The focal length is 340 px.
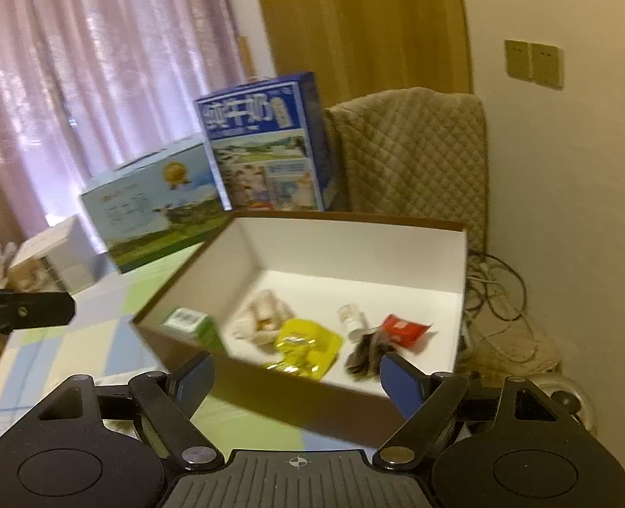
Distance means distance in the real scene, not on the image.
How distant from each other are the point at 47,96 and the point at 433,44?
1.566 m

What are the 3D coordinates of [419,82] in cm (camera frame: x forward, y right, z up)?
(72.3, 26.3, 42.2)

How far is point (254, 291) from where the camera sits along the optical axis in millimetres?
534

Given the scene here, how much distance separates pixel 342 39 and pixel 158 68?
3.315 feet

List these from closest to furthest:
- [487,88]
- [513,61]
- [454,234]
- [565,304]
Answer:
[454,234]
[513,61]
[565,304]
[487,88]

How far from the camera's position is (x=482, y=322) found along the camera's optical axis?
0.777m

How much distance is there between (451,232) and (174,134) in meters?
1.421

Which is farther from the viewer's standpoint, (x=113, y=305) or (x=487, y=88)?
(x=487, y=88)

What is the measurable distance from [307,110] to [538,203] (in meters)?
0.569

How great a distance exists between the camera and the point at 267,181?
67.0 centimetres

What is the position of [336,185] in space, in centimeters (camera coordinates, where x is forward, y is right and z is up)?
(72.3, 5.3, 14.8)

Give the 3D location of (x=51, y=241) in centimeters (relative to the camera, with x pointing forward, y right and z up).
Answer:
(57.2, -56.2, 3.7)

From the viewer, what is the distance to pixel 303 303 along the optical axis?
492 millimetres

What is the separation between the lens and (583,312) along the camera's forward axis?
57.7cm

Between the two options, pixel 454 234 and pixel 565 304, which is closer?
pixel 454 234

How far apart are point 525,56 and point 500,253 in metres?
0.554

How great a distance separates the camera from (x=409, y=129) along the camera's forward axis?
0.729 m

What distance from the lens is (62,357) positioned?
1.560 feet

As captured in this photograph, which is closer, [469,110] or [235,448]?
[235,448]

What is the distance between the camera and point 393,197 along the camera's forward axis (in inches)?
30.76

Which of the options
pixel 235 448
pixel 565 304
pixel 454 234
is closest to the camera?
pixel 235 448

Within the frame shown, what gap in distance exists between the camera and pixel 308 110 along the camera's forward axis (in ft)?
1.872

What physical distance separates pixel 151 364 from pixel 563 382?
0.666m
